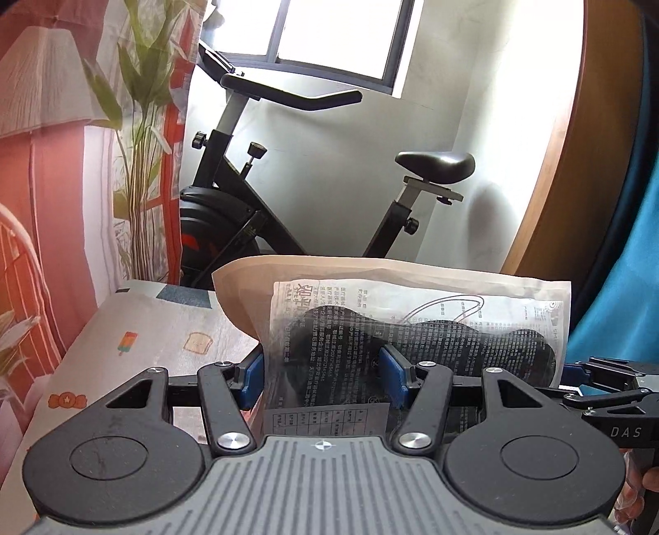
The depth of the mask packet @ (416, 324) is 5.1 inches.
Relative to the camera, the spot at pixel (325, 182) is deeper than the spot at pixel (308, 299) by 39.9 inches.
The range from the camera to the spot at pixel (162, 347) is 16.1 inches.
Of the spot at pixel (526, 352) and the spot at pixel (257, 117), the shallower in depth is the spot at pixel (526, 352).
The distance from the camera to the spot at pixel (230, 158) comes out to 42.3 inches.
Seen from the camera, the spot at pixel (63, 223) lies at a depth of 11.8 inches.
